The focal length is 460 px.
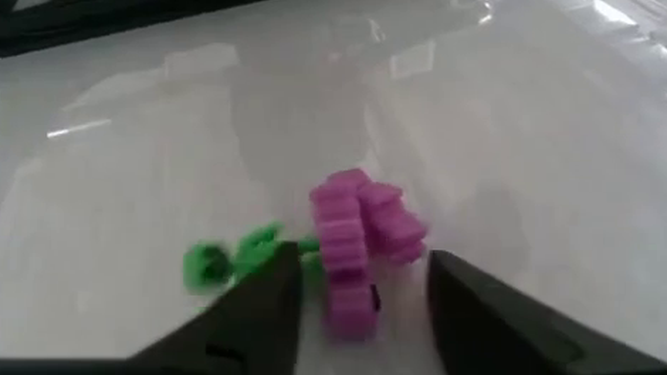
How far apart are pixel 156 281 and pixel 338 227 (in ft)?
0.180

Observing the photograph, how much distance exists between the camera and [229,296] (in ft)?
0.259

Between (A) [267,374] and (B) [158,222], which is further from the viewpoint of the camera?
(B) [158,222]

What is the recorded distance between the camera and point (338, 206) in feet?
0.391

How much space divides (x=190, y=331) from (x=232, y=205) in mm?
82

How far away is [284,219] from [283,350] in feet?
0.201

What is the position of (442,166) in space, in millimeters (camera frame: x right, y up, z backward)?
(33, 6, -143)

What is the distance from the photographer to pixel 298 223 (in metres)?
0.141

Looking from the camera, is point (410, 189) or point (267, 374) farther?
point (410, 189)

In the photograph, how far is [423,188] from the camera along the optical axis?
0.140 m

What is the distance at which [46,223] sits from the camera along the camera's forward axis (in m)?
0.144

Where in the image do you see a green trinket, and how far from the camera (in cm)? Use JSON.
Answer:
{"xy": [220, 262], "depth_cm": 13.1}

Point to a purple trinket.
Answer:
(359,239)

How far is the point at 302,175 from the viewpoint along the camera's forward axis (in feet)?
0.485

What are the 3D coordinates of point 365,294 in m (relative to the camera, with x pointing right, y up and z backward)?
(0.008, -0.026, -0.111)

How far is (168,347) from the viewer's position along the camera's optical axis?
6.0 cm

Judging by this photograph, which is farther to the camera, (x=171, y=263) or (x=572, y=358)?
(x=171, y=263)

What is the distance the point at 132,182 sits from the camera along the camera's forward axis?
152 millimetres

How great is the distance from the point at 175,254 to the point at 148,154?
0.045 metres
